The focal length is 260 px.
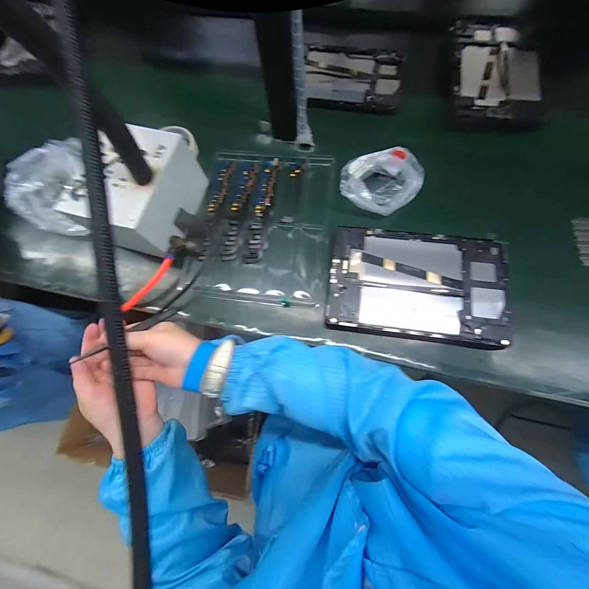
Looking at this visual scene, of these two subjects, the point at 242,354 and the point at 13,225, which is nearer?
the point at 242,354

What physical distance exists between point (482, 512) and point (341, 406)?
13.4 centimetres

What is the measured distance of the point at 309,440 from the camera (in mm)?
443

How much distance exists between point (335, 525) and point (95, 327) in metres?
0.331

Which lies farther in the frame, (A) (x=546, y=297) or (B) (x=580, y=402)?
(A) (x=546, y=297)

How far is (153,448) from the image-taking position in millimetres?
281

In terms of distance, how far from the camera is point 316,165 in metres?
0.458

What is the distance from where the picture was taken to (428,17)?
1.102m

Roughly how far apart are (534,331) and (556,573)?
1.042 meters

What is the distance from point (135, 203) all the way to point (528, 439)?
1299 mm

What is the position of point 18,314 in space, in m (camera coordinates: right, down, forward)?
(-0.567, 0.040, 0.537)

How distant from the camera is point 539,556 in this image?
149 millimetres

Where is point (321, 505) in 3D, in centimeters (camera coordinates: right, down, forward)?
(2.9, 22.9, 28.3)

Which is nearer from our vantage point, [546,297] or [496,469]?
[496,469]

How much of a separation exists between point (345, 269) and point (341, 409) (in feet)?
0.614

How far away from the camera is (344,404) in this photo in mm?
285

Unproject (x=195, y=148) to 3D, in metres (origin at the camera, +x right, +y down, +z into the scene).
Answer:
(-0.181, -0.268, 0.478)

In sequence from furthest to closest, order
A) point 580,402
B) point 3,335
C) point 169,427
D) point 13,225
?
1. point 13,225
2. point 580,402
3. point 169,427
4. point 3,335

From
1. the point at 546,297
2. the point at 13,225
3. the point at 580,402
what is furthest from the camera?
the point at 546,297

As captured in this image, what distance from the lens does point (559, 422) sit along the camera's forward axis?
0.775 meters

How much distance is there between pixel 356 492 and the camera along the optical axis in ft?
0.873

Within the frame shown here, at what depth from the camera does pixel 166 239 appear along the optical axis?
401mm

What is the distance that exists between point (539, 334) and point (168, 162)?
3.877 feet
